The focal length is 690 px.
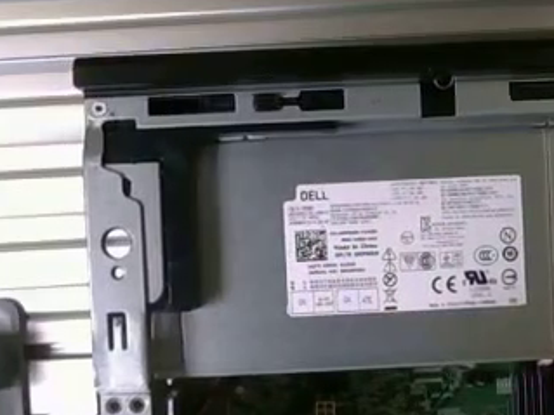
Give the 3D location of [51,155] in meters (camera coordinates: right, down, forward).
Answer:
(-0.124, -0.028, 0.381)

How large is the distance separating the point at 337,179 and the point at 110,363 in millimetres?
92

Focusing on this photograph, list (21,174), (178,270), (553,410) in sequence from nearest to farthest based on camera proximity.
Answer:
(178,270)
(553,410)
(21,174)

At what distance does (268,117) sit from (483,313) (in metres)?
0.094

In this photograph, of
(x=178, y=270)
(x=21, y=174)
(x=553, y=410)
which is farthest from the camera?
(x=21, y=174)

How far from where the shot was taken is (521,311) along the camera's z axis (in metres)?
0.221

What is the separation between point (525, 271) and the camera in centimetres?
22.2

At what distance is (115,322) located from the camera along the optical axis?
0.207 metres

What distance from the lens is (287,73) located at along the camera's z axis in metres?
0.216

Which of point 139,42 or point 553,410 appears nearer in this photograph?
point 553,410

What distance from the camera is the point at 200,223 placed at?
22.3 cm

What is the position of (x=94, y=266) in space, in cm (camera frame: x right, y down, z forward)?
(-5.5, 1.8, 20.8)

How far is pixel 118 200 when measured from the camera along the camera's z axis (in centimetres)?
20.9

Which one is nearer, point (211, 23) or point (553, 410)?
point (553, 410)

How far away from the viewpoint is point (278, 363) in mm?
220

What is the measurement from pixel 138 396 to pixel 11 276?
203mm

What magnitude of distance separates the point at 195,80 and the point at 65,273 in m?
0.200

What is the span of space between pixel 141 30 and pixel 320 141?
0.644 ft

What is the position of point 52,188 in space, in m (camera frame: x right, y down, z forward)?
(-0.123, -0.010, 0.380)

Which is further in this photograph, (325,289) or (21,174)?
(21,174)

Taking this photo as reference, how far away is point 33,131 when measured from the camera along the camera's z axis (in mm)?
382

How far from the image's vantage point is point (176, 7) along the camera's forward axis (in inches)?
15.12

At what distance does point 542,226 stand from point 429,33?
0.612ft
